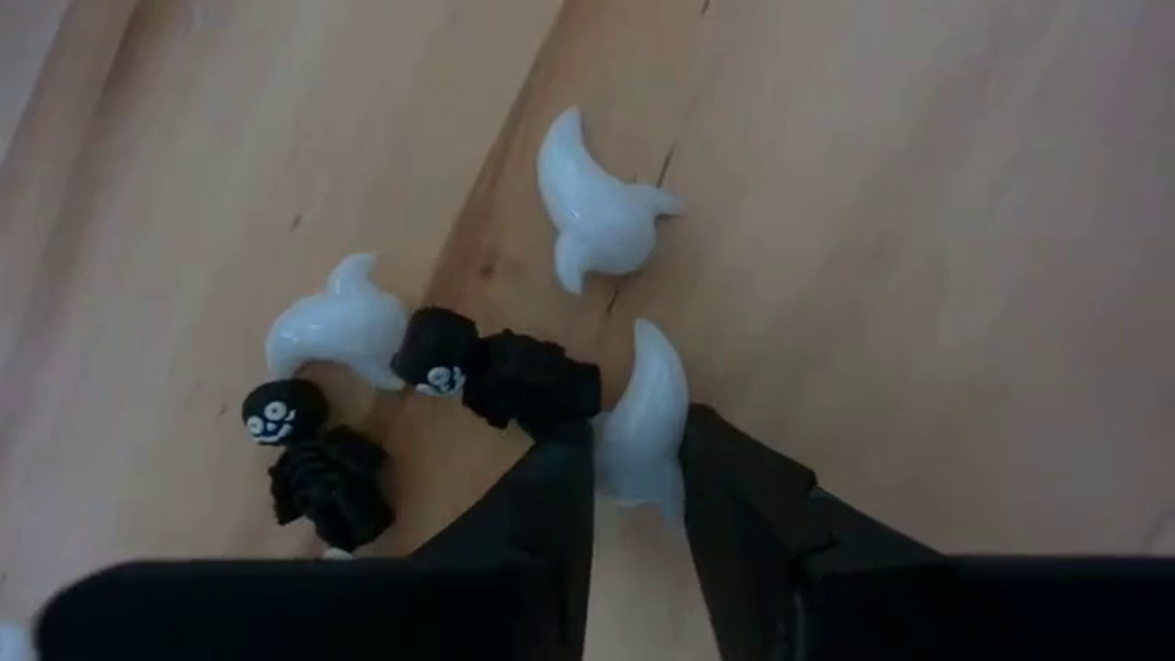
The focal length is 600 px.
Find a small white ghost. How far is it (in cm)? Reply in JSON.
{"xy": [643, 425], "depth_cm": 9.3}
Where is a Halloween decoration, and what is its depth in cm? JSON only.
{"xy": [606, 210], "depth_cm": 9.9}
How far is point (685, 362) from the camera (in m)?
0.106
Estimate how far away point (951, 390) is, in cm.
10.2
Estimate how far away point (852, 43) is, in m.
0.101
